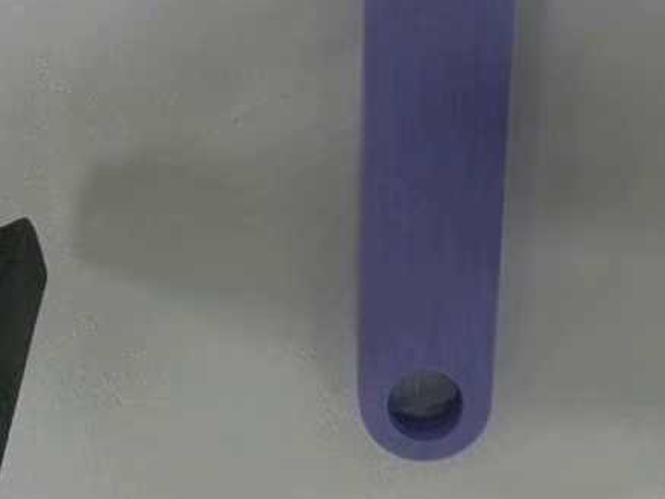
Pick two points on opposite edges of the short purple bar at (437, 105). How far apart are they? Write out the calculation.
Actual size ≈ 1.8 cm
Opposite edges: (362, 103), (508, 107)
Size in pixels = √((508 - 362)² + (107 - 103)²) = 146 px
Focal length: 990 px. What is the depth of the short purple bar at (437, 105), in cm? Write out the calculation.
Depth = focal length × actual size / size in pixels = 990 × 1.8 / 146 = 12.2 cm
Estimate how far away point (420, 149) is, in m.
0.12
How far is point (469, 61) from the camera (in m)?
0.12
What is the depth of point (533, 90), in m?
0.13
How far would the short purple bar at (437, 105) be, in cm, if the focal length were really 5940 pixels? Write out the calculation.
Depth = focal length × actual size / size in pixels = 5940 × 1.8 / 146 = 73.2 cm
